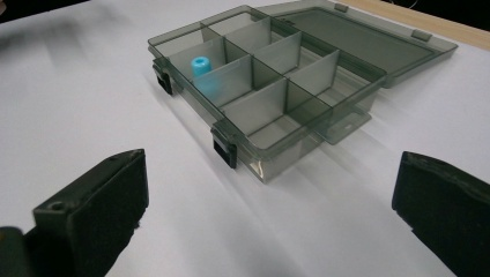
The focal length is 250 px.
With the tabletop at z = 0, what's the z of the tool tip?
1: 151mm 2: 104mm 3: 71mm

3

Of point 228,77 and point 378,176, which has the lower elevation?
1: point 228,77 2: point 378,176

2

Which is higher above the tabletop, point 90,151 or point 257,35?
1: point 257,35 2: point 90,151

1

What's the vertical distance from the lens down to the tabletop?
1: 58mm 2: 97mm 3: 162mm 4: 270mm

3

